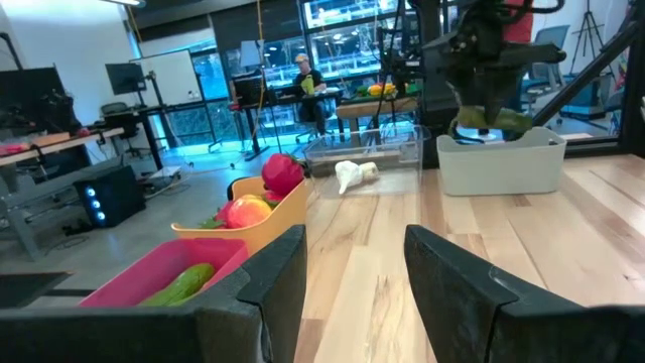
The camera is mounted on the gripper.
fingertips to the cucumber seen at (198, 273) along approach axis (cm) = 23.1
offset from gripper axis to the cucumber seen at (198, 273) (cm; count right and up as positive) = [-16.3, -17.6]
